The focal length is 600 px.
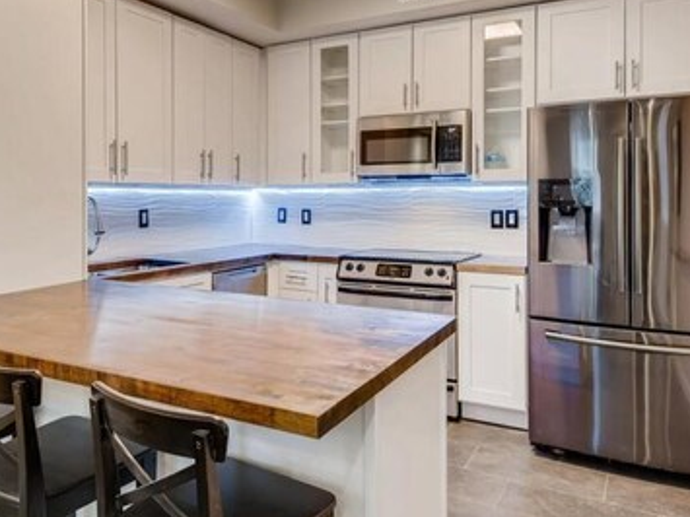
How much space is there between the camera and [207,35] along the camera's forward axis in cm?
363

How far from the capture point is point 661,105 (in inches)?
107

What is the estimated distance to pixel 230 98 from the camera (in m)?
3.88

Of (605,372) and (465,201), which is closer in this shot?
(605,372)

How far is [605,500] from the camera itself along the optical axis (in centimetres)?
272

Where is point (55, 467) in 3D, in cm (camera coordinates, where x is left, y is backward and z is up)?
(68, -141, -49)

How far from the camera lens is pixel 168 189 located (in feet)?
12.9

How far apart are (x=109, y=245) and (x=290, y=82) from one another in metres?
1.67

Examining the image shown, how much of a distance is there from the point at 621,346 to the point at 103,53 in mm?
2873

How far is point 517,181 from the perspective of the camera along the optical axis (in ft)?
12.0

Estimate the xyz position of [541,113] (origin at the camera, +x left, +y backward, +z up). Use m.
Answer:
(-0.96, -2.98, 0.72)

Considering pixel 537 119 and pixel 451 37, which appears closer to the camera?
pixel 537 119

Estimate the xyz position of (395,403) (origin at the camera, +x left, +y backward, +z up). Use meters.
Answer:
(-0.11, -1.47, -0.34)

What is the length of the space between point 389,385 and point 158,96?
2510 millimetres

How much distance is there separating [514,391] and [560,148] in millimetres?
1339

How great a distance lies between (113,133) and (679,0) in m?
2.97

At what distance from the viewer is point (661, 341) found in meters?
2.84

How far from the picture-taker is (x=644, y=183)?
2790 mm

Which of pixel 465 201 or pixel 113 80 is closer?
pixel 113 80

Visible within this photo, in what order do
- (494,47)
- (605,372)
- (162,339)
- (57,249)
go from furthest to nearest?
1. (494,47)
2. (605,372)
3. (57,249)
4. (162,339)

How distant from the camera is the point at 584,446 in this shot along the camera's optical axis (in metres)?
3.04

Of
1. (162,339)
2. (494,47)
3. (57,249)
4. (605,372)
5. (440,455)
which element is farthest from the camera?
(494,47)

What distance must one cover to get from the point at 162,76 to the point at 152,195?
86cm
